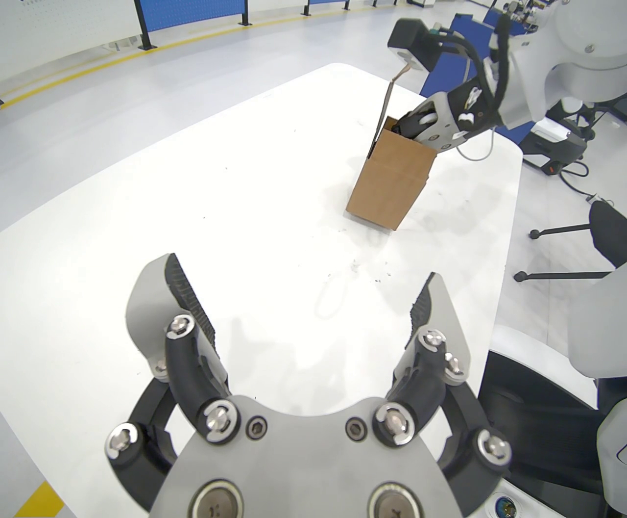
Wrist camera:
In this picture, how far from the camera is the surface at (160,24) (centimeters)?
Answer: Seen from the camera, the surface at (160,24) lies at a depth of 208.0 cm.
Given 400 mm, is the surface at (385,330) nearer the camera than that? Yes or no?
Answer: yes
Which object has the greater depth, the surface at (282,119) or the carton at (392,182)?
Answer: Between the surface at (282,119) and the carton at (392,182), the one lying at greater depth is the surface at (282,119).
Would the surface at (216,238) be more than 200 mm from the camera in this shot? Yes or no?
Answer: yes
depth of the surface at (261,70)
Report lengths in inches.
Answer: The distance between the lens and the surface at (261,70) is 82.9 in.
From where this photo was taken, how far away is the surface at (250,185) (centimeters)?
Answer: Seen from the camera, the surface at (250,185) lies at a depth of 37.2 cm.
